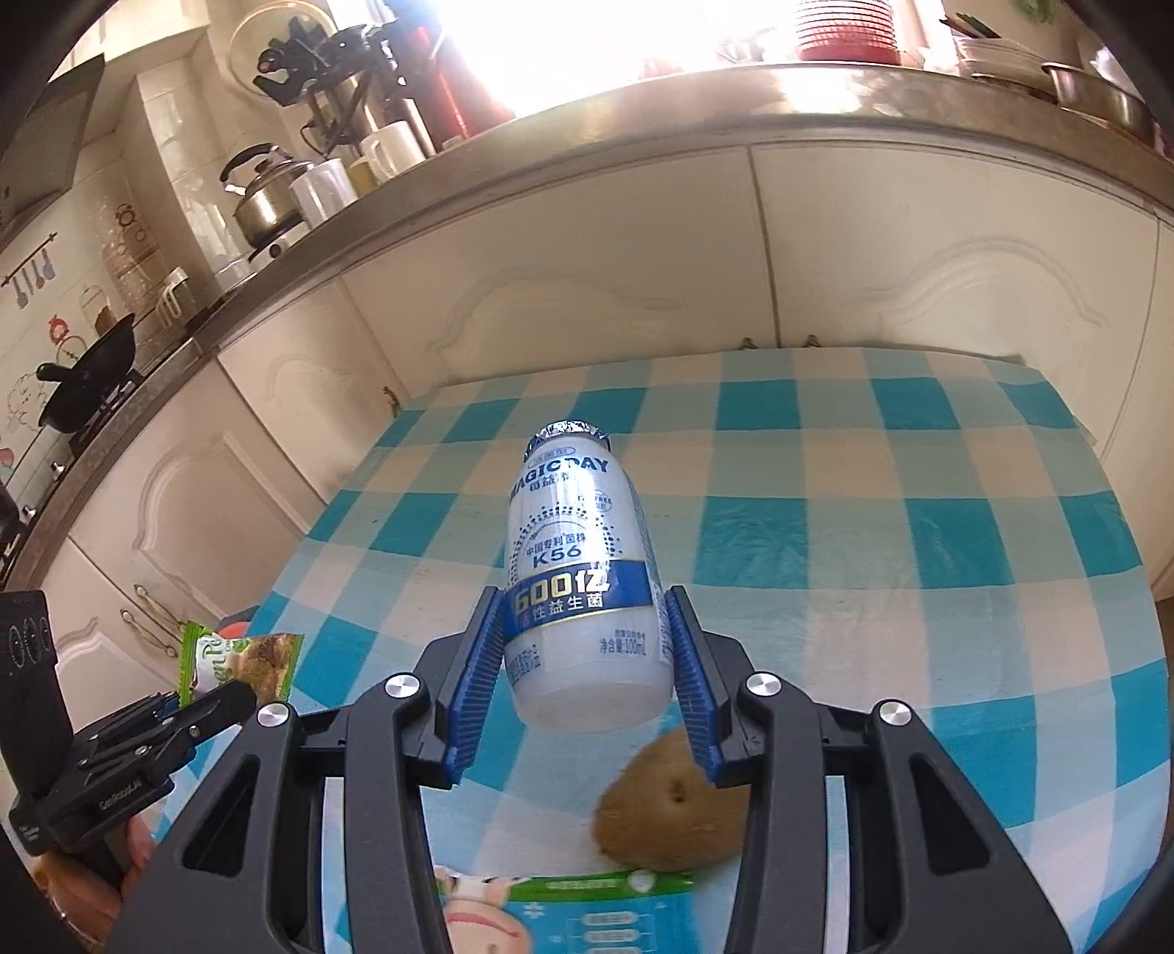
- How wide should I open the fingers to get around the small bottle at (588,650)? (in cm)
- 3.7 cm
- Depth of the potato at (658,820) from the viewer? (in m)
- 0.114 m
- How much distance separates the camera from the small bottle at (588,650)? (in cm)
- 9.1 cm
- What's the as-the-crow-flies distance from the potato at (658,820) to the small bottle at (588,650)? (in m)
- 0.078 m
